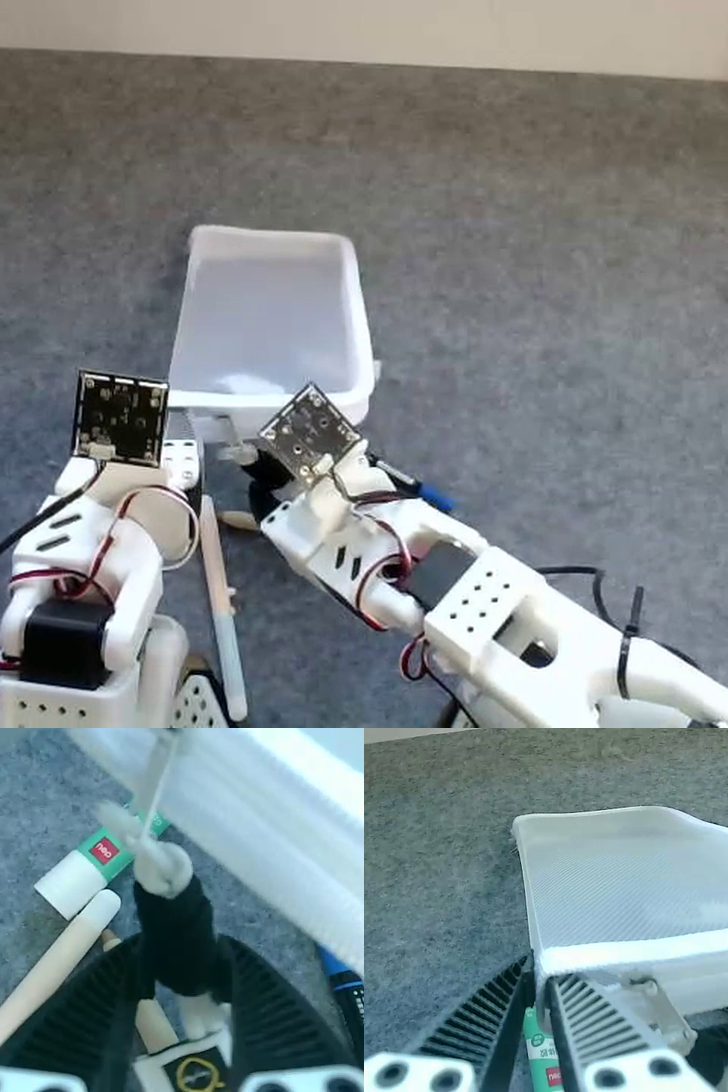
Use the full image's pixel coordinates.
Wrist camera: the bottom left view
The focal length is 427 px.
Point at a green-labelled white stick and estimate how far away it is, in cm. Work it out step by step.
Position in the image: (91, 868)
Endpoints: (68, 854), (100, 889)
Size in pixels = √((100 - 68)² + (889 - 854)²) = 47 px
Physical size ≈ 1.9 cm
Distance = focal length · physical size / size in pixels = 427 · 1.9 / 47 = 17.3 cm
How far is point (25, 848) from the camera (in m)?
0.187
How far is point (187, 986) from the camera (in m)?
0.109
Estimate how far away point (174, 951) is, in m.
0.104
